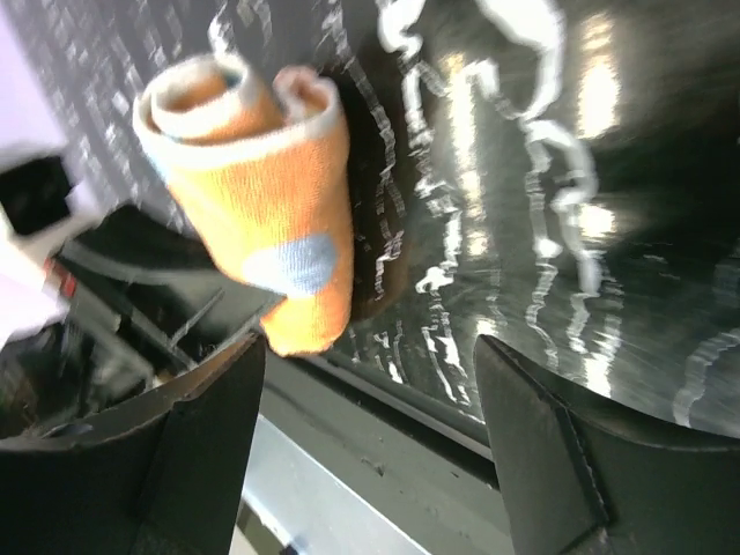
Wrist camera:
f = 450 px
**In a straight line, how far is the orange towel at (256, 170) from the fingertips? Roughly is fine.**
My estimate: 7cm.

